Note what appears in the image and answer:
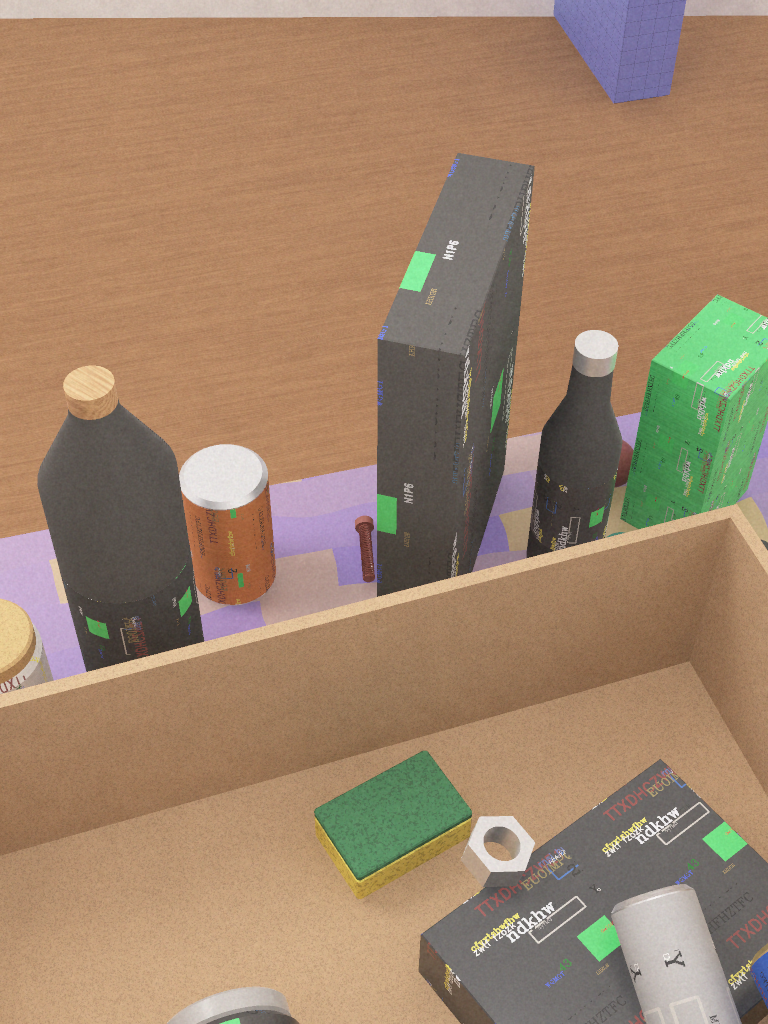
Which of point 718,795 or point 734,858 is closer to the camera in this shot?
point 734,858

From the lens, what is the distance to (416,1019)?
0.90 m

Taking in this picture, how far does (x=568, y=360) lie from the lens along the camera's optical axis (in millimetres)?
2382

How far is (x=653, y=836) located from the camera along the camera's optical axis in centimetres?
92.4

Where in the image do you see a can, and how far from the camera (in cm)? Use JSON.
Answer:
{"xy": [229, 523], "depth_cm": 104.3}

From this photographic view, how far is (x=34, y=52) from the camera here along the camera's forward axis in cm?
300.6

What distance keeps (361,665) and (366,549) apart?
0.690 feet

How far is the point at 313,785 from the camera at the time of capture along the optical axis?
1012 millimetres

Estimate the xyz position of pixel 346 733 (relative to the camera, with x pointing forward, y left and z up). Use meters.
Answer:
(1.003, 0.026, -0.156)

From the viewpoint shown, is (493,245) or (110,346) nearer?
(493,245)

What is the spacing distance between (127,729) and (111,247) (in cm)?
180.3

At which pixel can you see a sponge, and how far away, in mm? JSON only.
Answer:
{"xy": [392, 823], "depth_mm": 954}

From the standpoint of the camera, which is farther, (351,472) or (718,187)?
(718,187)

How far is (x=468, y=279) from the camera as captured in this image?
90.3cm

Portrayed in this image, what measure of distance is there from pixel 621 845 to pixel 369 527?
0.36 m

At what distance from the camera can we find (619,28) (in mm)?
2781

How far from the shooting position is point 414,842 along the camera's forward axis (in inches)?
37.20

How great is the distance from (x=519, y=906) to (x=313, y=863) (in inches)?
6.14

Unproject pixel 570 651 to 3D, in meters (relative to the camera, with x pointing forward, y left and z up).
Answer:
(1.019, -0.134, -0.100)
